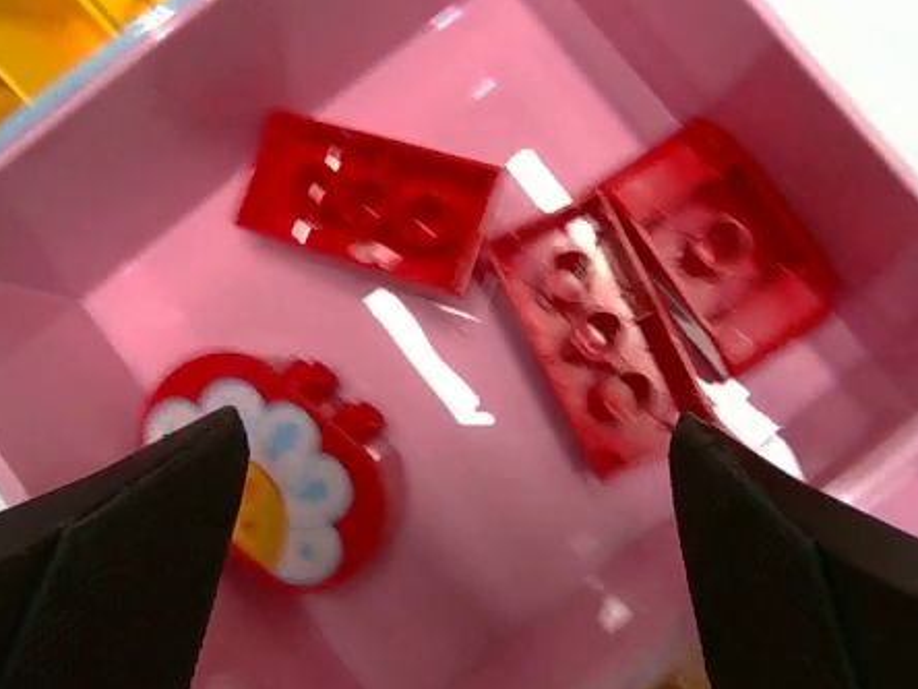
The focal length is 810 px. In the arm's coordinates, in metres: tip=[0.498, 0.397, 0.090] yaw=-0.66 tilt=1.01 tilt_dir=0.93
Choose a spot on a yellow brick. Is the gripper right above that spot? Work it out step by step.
Yellow brick: at (23, 30)
Where the gripper would land: (471, 434)
Gap right in the image ≈ -0.091 m
Gap up in the image ≈ 0.081 m
Image right, in the arm's axes = (cos(yaw), sin(yaw)) = (cos(-0.66), sin(-0.66)) = (0.790, -0.613)
Image up, in the arm's axes = (-sin(yaw), cos(yaw)) = (0.613, 0.790)
Move = gap right × image right + gap up × image up = -0.091 × (0.790, -0.613) + 0.081 × (0.613, 0.790) = (-0.022, 0.120) m
Goal = tip + move = (0.498, 0.397) + (-0.022, 0.120) = (0.476, 0.517) m
Length of the move = √((-0.022)² + 0.120²) = 0.122 m
Lined up (within 0.02 m)? 0.122 ≥ 0.02, so no
